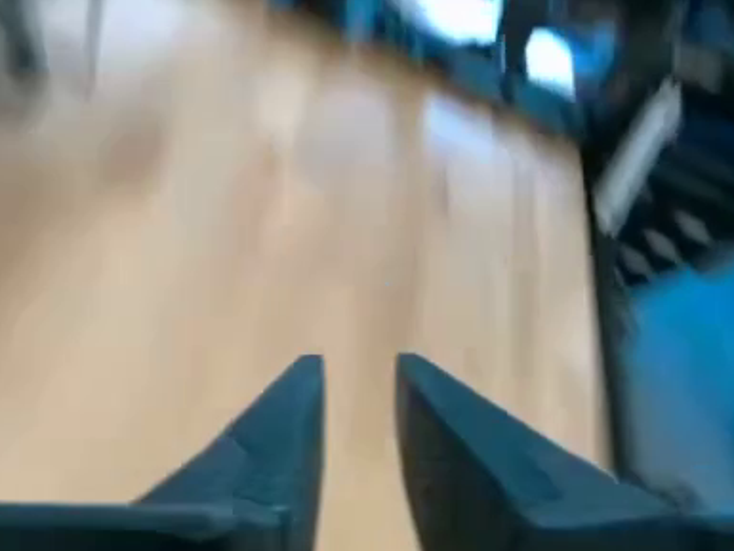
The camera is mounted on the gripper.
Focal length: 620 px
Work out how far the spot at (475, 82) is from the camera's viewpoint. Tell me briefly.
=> From where the picture was taken, the spot at (475, 82) is about 73.0 centimetres away.
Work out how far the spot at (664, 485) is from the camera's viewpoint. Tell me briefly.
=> From where the picture was taken, the spot at (664, 485) is about 53.5 centimetres away.
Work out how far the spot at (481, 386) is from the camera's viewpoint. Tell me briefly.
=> From where the picture was taken, the spot at (481, 386) is about 51.8 centimetres away.
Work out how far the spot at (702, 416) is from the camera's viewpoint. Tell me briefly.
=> From where the picture was taken, the spot at (702, 416) is about 201.2 centimetres away.
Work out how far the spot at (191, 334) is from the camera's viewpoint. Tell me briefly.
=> From where the picture was taken, the spot at (191, 334) is about 42.5 centimetres away.
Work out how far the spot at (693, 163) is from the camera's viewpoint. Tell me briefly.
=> From where the picture was taken, the spot at (693, 163) is about 83.2 centimetres away.
